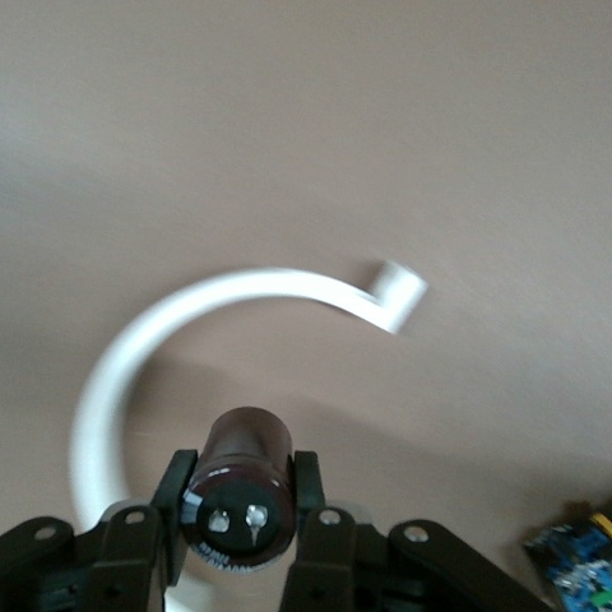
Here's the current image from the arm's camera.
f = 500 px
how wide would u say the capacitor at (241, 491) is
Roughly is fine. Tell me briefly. Something like 27 mm.
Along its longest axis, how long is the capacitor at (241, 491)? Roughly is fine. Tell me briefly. Somewhere around 50 mm.
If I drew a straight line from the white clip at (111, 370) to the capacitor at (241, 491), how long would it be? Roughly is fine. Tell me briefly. Looks like 99 mm.
